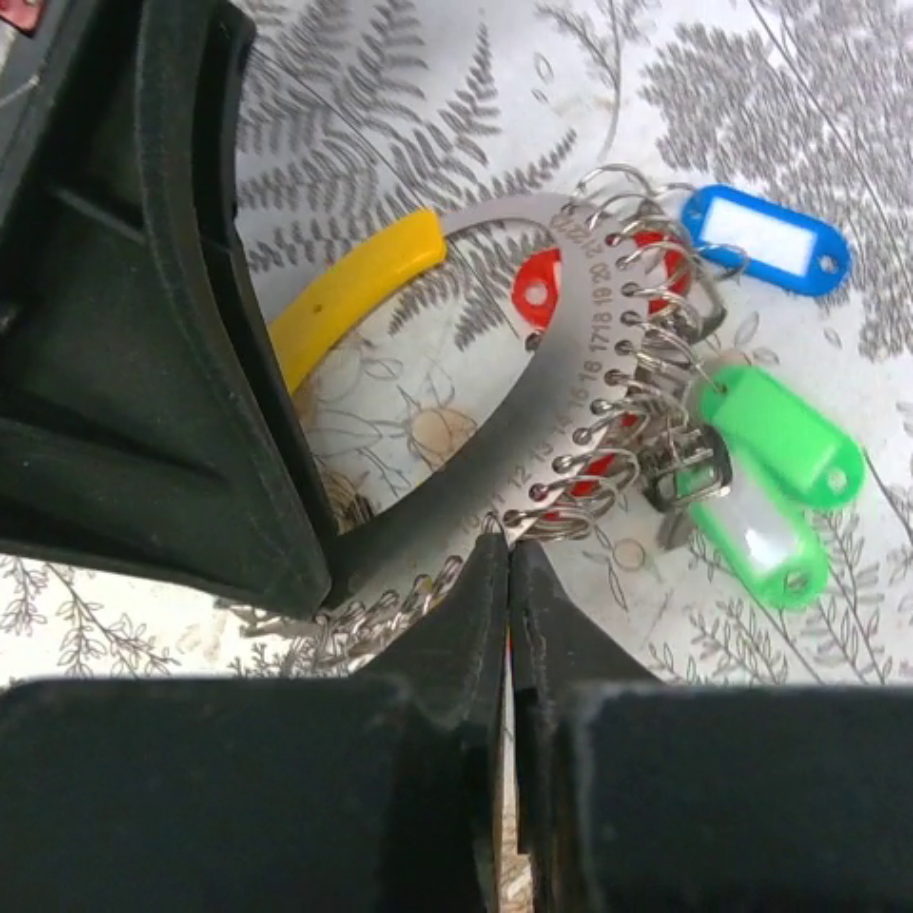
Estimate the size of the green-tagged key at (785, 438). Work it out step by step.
True span ≈ 4.6 cm
Edge pixels: (711, 377), (855, 496)
Span in pixels = √((855 − 711)² + (496 − 377)²) = 187 px
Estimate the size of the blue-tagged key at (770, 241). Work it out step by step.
True span ≈ 4.7 cm
Edge pixels: (683, 209), (847, 271)
Span in pixels = √((847 − 683)² + (271 − 209)²) = 175 px
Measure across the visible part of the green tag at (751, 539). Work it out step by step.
True span ≈ 2.1 cm
Edge pixels: (727, 560), (792, 505)
Span in pixels = √((792 − 727)² + (560 − 505)²) = 85 px
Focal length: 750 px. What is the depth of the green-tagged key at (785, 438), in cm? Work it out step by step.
Distance = focal length × true span ÷ span in pixels = 750 × 4.6 ÷ 187 = 18.4 cm
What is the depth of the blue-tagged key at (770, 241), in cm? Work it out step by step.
Distance = focal length × true span ÷ span in pixels = 750 × 4.7 ÷ 175 = 20.1 cm
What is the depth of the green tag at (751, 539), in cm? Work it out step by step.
Distance = focal length × true span ÷ span in pixels = 750 × 2.1 ÷ 85 = 18.5 cm
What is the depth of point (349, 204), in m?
0.21
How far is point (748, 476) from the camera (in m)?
0.18
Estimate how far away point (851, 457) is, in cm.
18.2
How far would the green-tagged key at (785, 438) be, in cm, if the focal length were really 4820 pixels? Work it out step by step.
Distance = focal length × true span ÷ span in pixels = 4820 × 4.6 ÷ 187 = 118.6 cm
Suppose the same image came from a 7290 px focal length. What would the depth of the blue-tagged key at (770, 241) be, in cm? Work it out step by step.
Distance = focal length × true span ÷ span in pixels = 7290 × 4.7 ÷ 175 = 195.8 cm
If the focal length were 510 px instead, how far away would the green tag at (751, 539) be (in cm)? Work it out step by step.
Distance = focal length × true span ÷ span in pixels = 510 × 2.1 ÷ 85 = 12.6 cm
